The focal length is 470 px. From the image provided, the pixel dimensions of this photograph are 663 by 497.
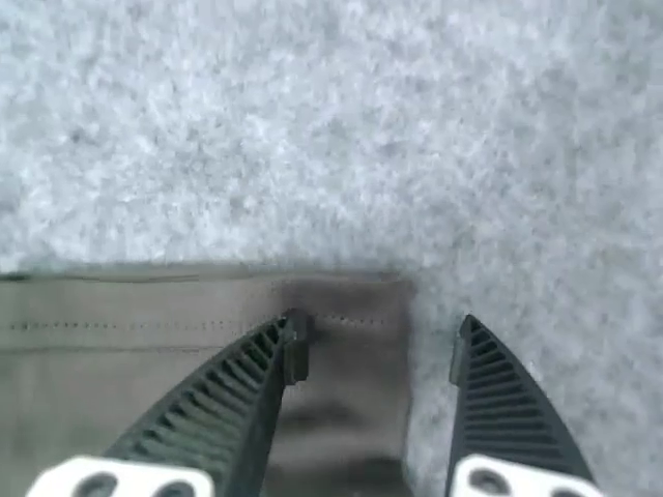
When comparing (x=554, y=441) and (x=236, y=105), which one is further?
(x=236, y=105)

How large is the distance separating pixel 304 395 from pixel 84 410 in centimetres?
6.2

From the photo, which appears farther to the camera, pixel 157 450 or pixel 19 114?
pixel 19 114

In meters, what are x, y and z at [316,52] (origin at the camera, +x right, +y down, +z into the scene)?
(-0.003, -0.053, 0.131)

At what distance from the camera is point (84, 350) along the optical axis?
5.27 inches

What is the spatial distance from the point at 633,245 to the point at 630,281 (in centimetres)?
1.0

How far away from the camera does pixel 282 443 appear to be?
13.6 cm

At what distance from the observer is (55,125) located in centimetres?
14.0

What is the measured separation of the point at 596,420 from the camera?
5.50 inches

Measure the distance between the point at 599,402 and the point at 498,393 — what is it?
0.061 metres

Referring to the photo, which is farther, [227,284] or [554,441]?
[227,284]

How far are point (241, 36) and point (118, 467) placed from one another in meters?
0.110

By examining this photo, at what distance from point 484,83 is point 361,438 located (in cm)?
10.5

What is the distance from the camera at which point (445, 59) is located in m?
0.128

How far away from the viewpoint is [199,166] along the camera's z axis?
0.454 feet

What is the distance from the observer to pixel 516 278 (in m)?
0.135

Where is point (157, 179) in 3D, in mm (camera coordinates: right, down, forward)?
(-50, -19, 140)

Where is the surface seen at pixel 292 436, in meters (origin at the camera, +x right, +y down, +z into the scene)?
(-0.010, 0.056, 0.136)

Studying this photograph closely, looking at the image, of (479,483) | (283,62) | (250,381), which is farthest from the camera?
(283,62)

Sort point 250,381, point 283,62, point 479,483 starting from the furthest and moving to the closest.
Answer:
1. point 283,62
2. point 250,381
3. point 479,483

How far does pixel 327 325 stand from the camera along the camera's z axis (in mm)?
137

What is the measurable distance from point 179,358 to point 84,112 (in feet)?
0.253

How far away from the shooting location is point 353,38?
129 millimetres
